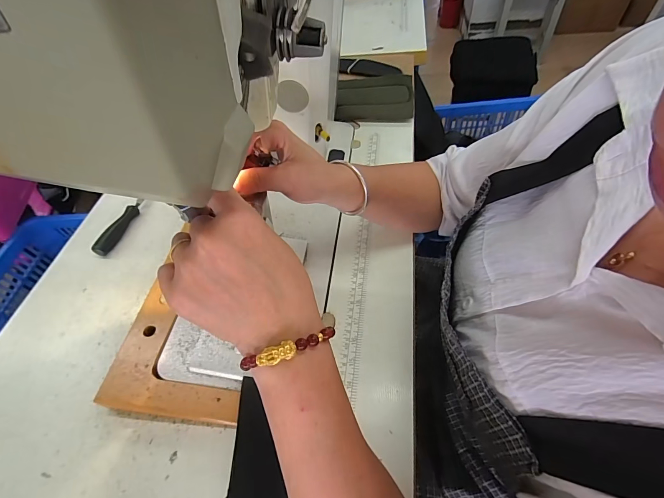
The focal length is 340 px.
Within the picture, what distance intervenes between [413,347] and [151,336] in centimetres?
31.1

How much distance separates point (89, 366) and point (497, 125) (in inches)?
43.82

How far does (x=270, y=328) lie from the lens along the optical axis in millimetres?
214

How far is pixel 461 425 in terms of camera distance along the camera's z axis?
0.443 m

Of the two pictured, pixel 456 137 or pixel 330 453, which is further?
pixel 456 137

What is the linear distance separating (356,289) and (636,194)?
299 mm

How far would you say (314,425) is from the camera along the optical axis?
0.681ft

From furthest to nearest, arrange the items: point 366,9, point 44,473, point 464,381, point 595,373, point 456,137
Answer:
point 366,9, point 456,137, point 44,473, point 464,381, point 595,373

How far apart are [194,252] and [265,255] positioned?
0.042 meters

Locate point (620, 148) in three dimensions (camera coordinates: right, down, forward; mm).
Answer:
(189, -66, 220)

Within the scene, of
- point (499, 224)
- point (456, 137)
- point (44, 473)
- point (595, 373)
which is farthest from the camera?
point (456, 137)

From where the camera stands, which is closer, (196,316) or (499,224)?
(196,316)

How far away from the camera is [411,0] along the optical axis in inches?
39.93

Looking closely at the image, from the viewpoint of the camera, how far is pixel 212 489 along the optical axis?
32.4cm

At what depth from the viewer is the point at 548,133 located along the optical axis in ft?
0.912

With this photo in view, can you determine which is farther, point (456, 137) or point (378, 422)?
point (456, 137)

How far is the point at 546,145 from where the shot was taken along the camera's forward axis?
0.280 m

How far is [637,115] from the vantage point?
21.6cm

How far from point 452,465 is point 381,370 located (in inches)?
7.28

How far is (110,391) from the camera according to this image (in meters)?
0.368

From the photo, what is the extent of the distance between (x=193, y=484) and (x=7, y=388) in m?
0.277

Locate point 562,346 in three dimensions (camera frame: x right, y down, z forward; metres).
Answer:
(0.141, 0.060, 0.206)

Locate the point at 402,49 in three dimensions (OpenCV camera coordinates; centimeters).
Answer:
(17.6, -49.9, 84.2)
